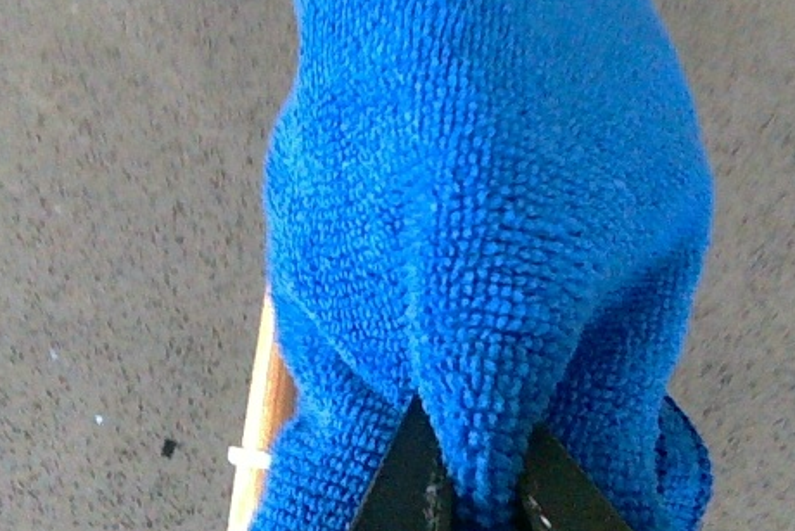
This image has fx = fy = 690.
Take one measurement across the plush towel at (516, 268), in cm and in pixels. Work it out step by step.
True size ≈ 7.5 cm
Opposite edges: (267, 239), (695, 289)
Apparent size = sqrt((695 - 267)^2 + (289 - 239)^2) = 431 px
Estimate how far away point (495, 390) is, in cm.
7.9
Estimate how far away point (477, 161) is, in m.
0.10
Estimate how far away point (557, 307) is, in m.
0.09
